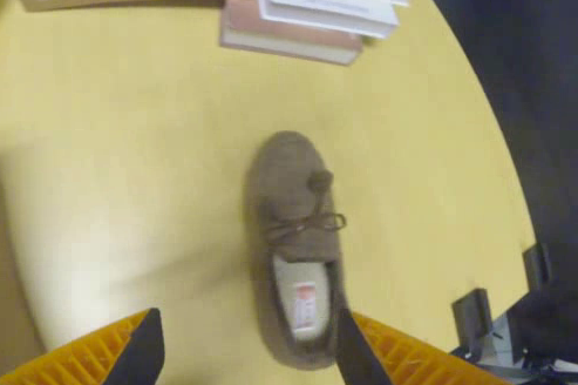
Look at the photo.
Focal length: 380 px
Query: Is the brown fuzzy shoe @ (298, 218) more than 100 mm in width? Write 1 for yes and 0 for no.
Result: 0
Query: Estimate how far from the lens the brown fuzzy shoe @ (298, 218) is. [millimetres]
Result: approx. 297 mm
